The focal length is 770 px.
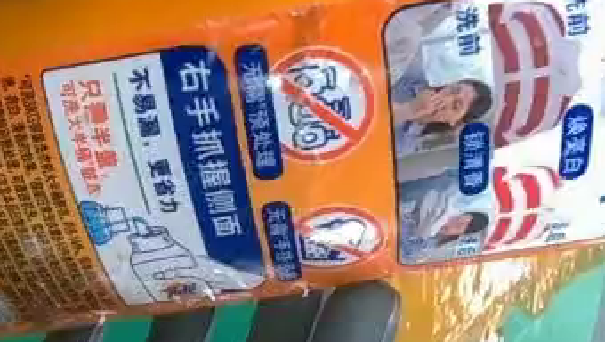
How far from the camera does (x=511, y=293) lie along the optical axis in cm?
58.4

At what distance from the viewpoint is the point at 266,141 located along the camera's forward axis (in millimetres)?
117

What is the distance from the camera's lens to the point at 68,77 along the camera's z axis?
0.365ft

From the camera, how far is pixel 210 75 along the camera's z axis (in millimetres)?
112

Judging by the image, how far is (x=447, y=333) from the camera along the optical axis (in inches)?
20.94

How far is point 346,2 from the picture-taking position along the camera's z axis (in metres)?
0.109

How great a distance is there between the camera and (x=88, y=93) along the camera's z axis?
0.112 metres

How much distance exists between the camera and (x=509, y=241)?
0.133m
